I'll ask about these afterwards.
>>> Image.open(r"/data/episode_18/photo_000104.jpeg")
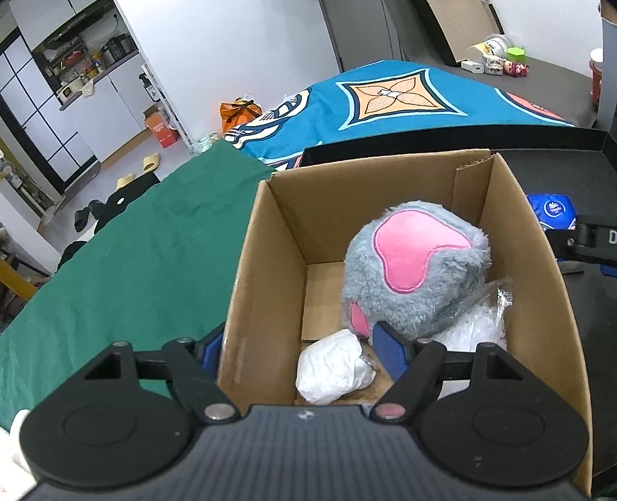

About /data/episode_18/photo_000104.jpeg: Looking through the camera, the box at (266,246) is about 163 millimetres away.
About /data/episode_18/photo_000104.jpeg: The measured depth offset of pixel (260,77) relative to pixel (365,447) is 1161 millimetres.
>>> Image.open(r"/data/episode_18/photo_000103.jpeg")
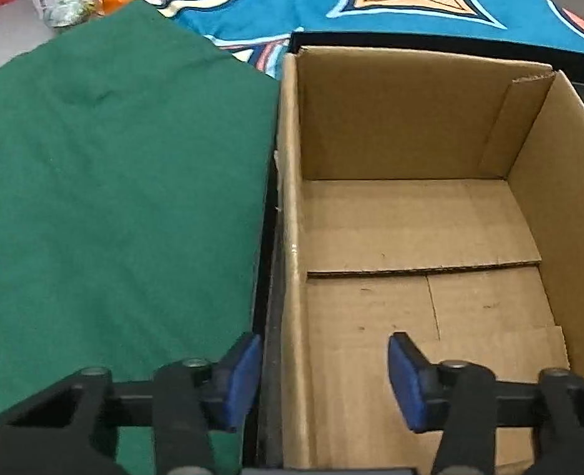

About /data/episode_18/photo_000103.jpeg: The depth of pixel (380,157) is 260 millimetres.
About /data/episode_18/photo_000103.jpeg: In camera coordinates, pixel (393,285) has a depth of 239 millimetres.
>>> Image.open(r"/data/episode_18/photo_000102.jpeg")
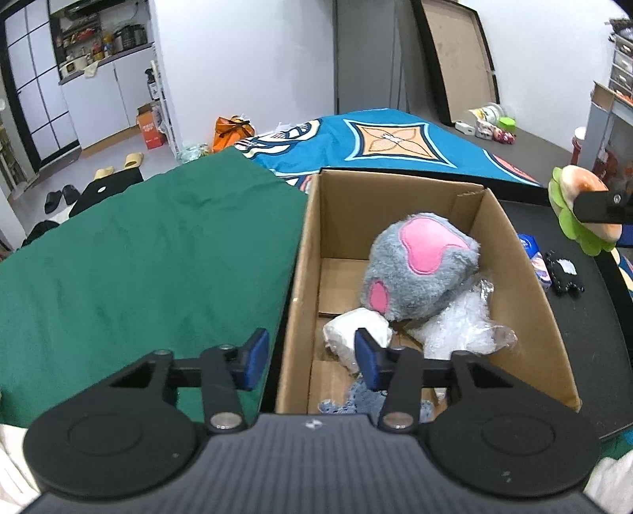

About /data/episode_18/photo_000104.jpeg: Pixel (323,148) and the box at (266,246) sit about 185 millimetres from each other.
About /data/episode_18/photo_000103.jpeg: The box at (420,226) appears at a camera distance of 254 millimetres.
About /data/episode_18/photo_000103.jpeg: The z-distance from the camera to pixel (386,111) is 235 millimetres.
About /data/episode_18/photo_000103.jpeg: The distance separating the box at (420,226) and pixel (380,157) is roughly 45 millimetres.
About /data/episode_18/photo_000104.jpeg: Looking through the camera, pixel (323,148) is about 306 millimetres away.
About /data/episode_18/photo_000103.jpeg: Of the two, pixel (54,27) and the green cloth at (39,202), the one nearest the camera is the green cloth at (39,202).
